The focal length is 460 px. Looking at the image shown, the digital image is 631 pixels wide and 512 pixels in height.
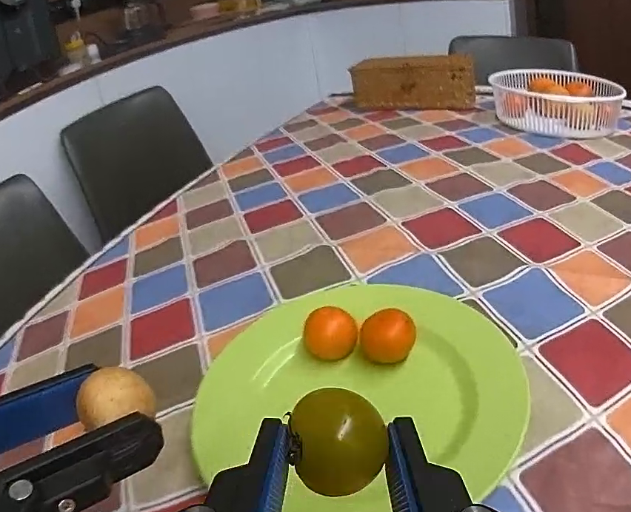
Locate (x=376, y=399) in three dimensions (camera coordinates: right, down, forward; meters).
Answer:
(0.040, 0.095, 0.290)

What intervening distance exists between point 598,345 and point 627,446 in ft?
0.30

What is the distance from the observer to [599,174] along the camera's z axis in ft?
1.75

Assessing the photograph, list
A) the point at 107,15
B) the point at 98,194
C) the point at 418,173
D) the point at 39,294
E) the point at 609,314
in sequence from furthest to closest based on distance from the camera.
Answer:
the point at 107,15, the point at 98,194, the point at 39,294, the point at 418,173, the point at 609,314

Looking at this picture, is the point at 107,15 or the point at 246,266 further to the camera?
the point at 107,15

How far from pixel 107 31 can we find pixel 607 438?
183.7cm

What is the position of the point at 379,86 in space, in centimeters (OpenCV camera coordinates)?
(12.9, -35.6, 90.5)

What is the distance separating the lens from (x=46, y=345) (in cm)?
43.0

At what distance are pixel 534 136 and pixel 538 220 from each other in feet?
0.99

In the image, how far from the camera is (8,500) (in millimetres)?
80

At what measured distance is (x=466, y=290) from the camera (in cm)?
37.7

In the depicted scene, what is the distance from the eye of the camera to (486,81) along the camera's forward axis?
3.563 ft

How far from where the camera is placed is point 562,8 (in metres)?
1.74

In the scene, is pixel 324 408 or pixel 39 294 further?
pixel 39 294

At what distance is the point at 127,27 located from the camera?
58.12 inches

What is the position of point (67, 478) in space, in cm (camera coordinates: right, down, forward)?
(-6.6, 5.6, 9.7)

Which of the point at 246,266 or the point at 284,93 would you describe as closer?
the point at 246,266

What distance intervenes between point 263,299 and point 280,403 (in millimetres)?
135

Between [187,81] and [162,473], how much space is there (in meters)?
1.31

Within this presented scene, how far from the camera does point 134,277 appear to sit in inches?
20.07

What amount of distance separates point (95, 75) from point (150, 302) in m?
0.90

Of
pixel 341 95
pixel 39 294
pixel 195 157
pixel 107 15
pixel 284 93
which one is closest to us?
pixel 39 294

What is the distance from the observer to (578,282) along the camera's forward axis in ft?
1.17
